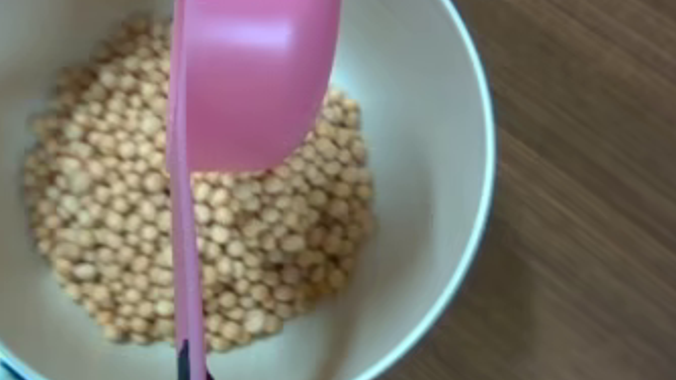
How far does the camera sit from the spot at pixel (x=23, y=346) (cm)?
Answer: 17.3cm
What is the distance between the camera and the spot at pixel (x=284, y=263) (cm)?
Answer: 23.3cm
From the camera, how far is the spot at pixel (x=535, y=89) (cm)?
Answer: 31.9cm
